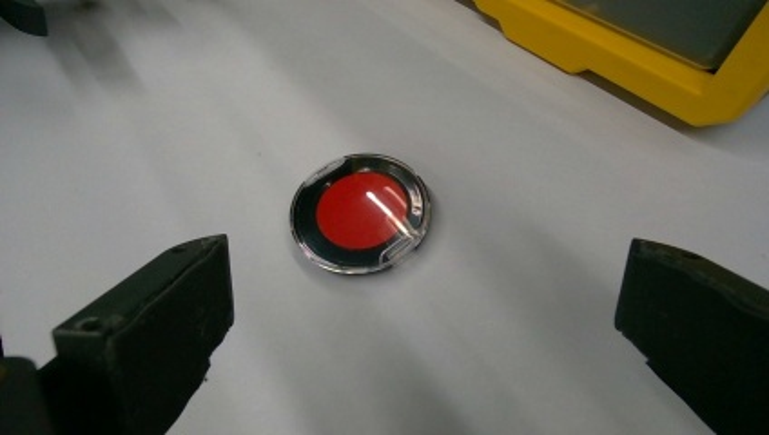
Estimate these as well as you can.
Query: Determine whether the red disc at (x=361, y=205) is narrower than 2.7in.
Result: Yes
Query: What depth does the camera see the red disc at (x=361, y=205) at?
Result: Approx. 7.0in
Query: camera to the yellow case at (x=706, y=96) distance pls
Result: Approx. 6.8in
